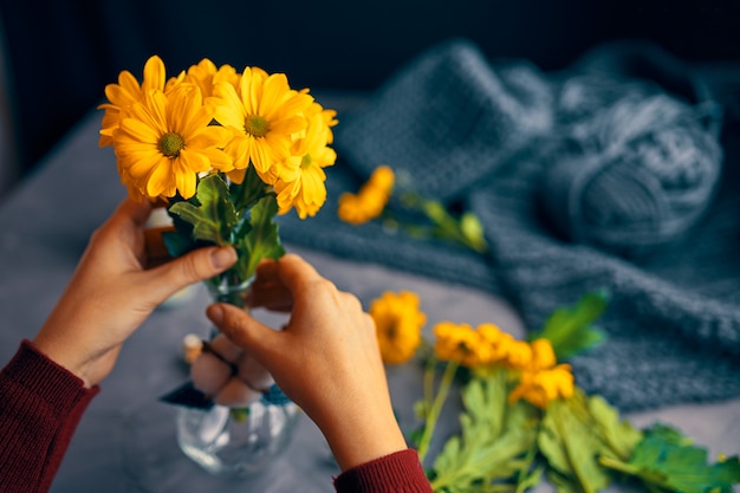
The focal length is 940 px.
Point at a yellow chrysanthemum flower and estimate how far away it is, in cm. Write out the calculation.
Pixel: (169, 143)
Endpoints: (122, 181), (213, 108)
Apparent size = sqrt((213 - 122)**2 + (181 - 108)**2) = 117 px
Real size ~ 5.6 cm
Depth = focal length * real size / apparent size = 940 * 5.6 / 117 = 45.0 cm
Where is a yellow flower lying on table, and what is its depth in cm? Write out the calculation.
Pixel: (410, 201)
Endpoints: (342, 194), (485, 239)
Apparent size = sqrt((485 - 342)**2 + (239 - 194)**2) = 150 px
Real size ~ 12.8 cm
Depth = focal length * real size / apparent size = 940 * 12.8 / 150 = 80.2 cm
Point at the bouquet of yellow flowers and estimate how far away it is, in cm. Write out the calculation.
Pixel: (224, 201)
Endpoints: (206, 59), (238, 474)
Apparent size = sqrt((238 - 206)**2 + (474 - 59)**2) = 416 px
Real size ~ 21.1 cm
Depth = focal length * real size / apparent size = 940 * 21.1 / 416 = 47.7 cm
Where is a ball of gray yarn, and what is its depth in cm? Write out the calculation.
Pixel: (633, 174)
Endpoints: (552, 219), (711, 134)
Apparent size = sqrt((711 - 552)**2 + (219 - 134)**2) = 180 px
Real size ~ 14.3 cm
Depth = focal length * real size / apparent size = 940 * 14.3 / 180 = 74.7 cm
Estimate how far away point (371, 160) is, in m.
0.847
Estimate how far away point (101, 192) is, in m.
0.830
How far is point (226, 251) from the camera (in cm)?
51.6
